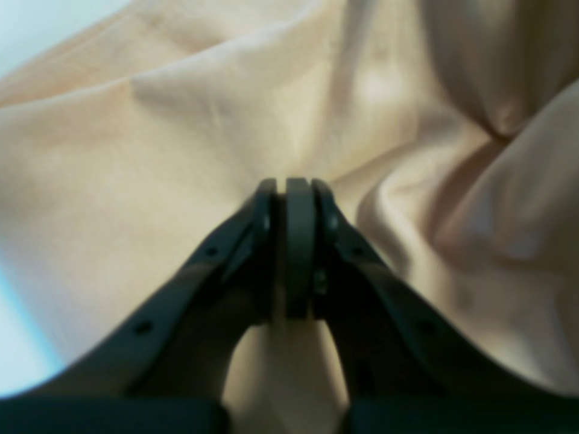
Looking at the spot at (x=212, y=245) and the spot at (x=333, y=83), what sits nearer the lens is the spot at (x=212, y=245).
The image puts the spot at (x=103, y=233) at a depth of 11.7 cm.
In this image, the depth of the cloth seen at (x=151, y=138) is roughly 12.3 cm.
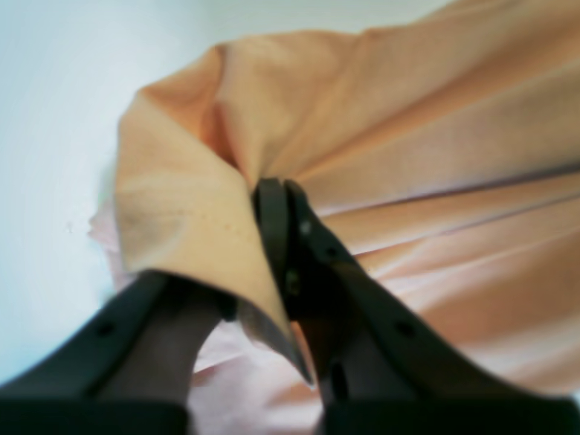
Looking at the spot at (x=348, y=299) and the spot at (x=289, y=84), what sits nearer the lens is the spot at (x=348, y=299).
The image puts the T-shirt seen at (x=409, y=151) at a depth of 12.9 cm.
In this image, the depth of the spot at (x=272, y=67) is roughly 12.6 cm.
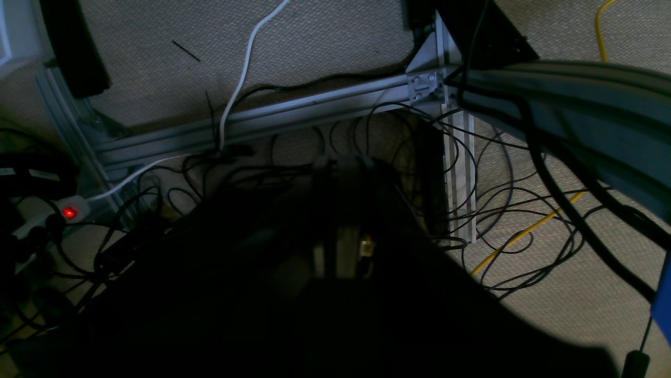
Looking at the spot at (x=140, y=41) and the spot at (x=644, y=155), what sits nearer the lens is the spot at (x=644, y=155).
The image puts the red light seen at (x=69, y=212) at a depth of 54.6 cm.
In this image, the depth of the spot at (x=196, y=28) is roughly 56.5 cm.
